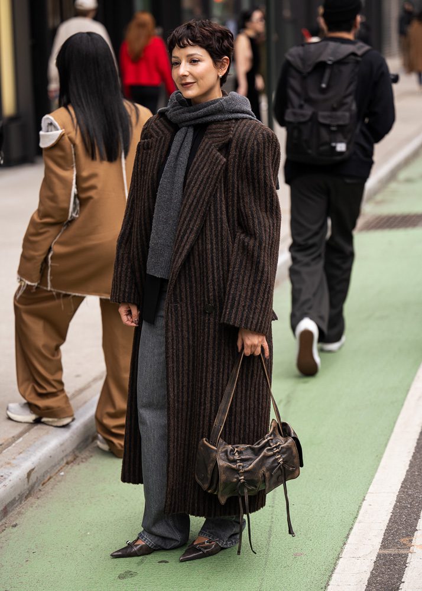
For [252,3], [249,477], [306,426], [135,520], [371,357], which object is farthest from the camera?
[252,3]

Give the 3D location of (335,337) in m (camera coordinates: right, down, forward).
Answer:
(0.81, 0.27, 6.69)

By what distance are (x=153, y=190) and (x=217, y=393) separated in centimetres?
77

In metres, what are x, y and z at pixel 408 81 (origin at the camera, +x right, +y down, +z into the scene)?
(5.66, -6.13, 29.53)

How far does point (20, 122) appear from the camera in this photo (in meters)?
14.0

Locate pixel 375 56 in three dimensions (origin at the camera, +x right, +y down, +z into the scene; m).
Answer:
(0.97, -1.41, 6.07)

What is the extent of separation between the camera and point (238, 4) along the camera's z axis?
2480cm

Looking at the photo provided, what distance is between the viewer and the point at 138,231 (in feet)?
12.4

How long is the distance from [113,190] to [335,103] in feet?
6.01

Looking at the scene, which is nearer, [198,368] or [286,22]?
[198,368]

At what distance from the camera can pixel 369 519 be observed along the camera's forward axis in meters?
4.25

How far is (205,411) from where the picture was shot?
144 inches

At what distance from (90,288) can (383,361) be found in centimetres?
234

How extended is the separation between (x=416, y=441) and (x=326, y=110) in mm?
2091

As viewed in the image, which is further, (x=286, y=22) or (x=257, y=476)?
(x=286, y=22)

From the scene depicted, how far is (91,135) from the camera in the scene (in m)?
4.68

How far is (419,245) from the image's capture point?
32.3 ft

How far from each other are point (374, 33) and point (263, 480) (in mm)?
34431

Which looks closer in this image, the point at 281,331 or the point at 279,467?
the point at 279,467

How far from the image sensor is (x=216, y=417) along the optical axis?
363 centimetres

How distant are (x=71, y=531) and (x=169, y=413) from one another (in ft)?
3.04

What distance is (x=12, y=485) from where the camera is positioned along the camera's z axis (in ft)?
14.7

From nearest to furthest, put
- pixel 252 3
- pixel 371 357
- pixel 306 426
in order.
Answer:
pixel 306 426 < pixel 371 357 < pixel 252 3
